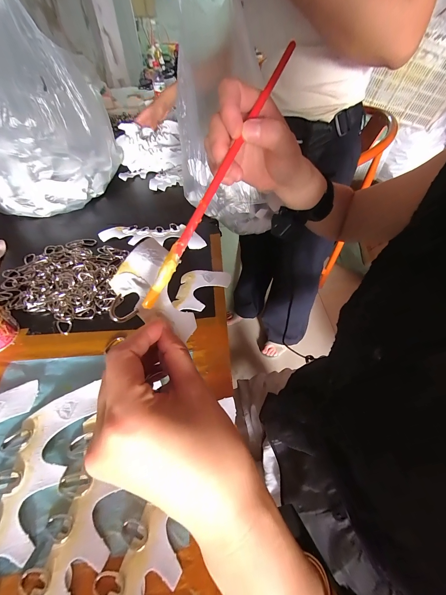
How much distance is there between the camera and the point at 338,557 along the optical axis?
0.30m

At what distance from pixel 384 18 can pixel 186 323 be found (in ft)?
1.80

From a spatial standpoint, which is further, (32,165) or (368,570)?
(32,165)

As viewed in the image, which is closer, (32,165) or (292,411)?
(292,411)

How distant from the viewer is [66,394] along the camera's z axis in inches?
12.61

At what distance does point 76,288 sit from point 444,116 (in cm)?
201.6

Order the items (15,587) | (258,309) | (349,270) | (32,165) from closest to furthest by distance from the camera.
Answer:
(15,587) < (32,165) < (258,309) < (349,270)

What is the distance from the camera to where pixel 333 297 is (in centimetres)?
147.0

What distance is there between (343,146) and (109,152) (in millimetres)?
590

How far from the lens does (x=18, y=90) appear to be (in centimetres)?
44.2

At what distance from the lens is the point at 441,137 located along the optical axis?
1.36 metres

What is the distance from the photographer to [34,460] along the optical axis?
0.28 metres

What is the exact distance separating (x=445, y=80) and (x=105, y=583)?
6.893ft

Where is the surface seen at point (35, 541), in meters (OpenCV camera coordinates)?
(-0.175, 0.229, 0.248)

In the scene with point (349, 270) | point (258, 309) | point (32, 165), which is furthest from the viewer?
point (349, 270)

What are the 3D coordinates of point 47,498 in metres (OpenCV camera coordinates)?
(-0.179, 0.205, 0.267)

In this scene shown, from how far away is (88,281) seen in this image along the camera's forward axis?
0.43m

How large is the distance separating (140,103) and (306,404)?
1522mm

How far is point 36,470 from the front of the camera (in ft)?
0.90

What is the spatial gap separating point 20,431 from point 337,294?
150.1 centimetres

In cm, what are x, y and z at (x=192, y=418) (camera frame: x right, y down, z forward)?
(-1.6, 6.5, 13.7)

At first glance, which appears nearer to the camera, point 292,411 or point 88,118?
point 292,411

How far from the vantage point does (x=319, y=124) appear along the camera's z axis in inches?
19.70
